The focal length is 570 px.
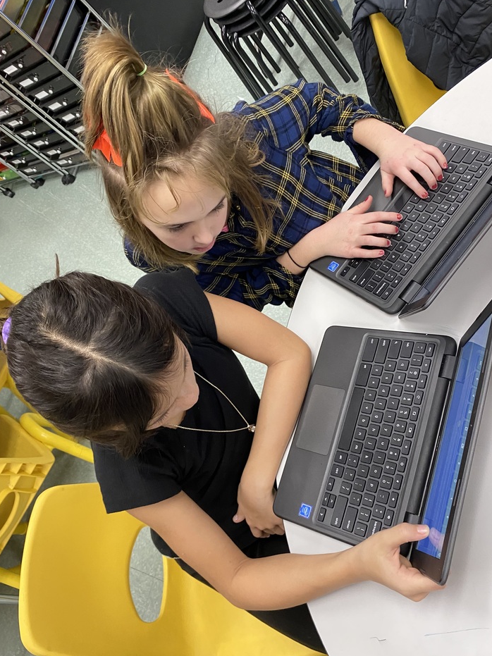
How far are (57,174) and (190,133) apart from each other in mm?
2061

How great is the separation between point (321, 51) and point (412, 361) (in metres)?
1.77

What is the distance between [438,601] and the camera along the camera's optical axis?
662 millimetres

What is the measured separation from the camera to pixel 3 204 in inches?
112

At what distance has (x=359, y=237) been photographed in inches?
35.7

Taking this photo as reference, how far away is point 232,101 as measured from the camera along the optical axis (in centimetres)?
231

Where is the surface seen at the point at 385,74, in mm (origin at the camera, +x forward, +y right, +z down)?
(1202, 297, -538)

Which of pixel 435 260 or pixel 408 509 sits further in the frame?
pixel 435 260

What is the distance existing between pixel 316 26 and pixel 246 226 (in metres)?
1.15

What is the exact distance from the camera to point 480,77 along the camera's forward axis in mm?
969

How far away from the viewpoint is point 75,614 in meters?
0.86

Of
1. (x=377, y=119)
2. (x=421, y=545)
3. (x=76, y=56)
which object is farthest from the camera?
(x=76, y=56)

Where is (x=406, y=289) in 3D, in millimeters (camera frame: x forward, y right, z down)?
(840, 238, -56)

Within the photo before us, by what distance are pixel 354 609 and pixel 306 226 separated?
0.67 meters

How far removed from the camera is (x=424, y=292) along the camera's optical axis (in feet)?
2.70

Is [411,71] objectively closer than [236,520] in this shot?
No

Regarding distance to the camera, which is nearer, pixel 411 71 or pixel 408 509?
pixel 408 509

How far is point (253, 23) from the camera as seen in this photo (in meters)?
1.68

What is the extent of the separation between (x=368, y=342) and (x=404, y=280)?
110mm

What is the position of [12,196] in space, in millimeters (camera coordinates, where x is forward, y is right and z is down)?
(2821, -1159, -650)

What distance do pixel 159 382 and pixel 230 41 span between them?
57.0 inches

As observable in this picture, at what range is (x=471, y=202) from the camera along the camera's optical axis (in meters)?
0.85

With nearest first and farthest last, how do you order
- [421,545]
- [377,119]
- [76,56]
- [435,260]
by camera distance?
[421,545] → [435,260] → [377,119] → [76,56]
